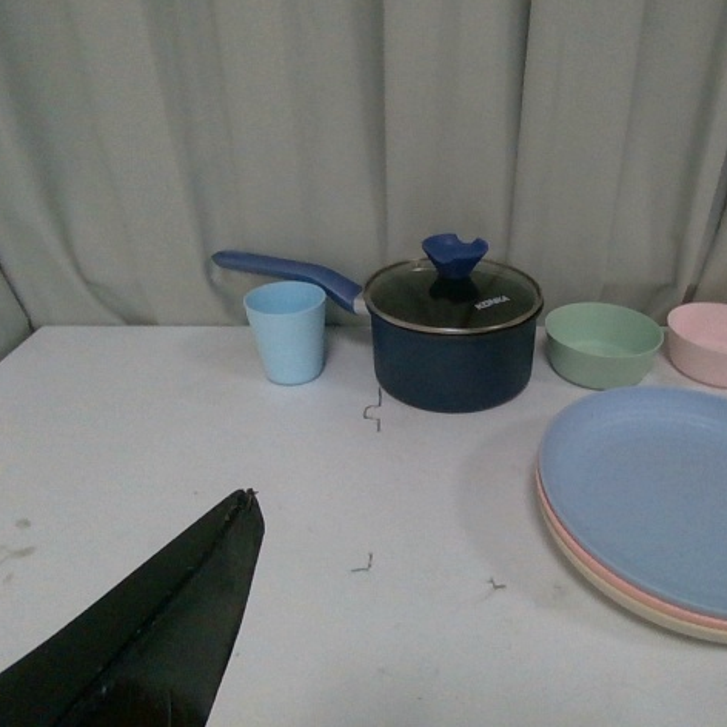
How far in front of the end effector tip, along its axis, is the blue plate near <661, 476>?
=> 297 millimetres
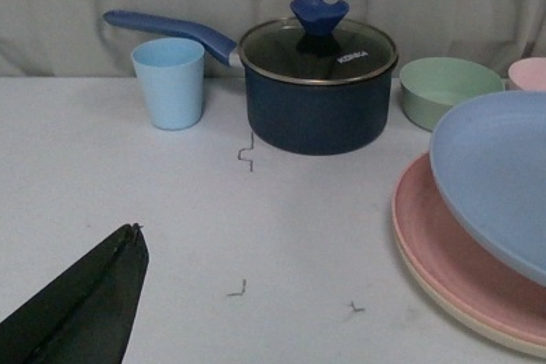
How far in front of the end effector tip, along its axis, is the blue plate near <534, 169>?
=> 296 millimetres
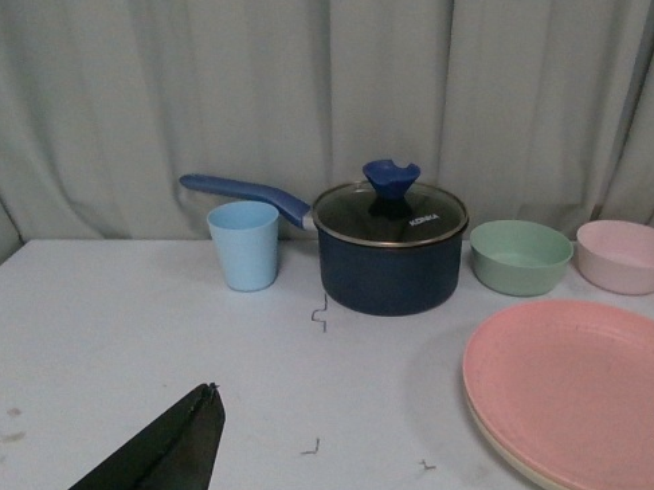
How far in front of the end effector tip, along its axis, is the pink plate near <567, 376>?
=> 294 millimetres
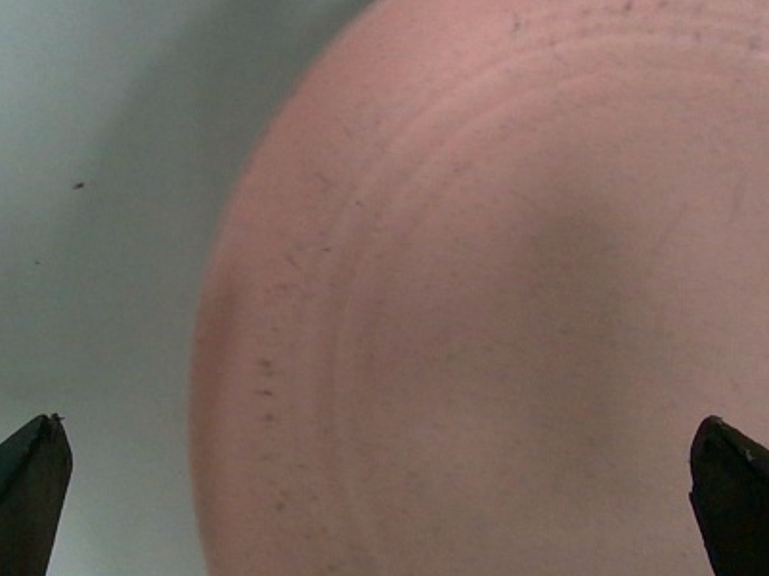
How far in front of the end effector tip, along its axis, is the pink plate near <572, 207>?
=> 91 millimetres
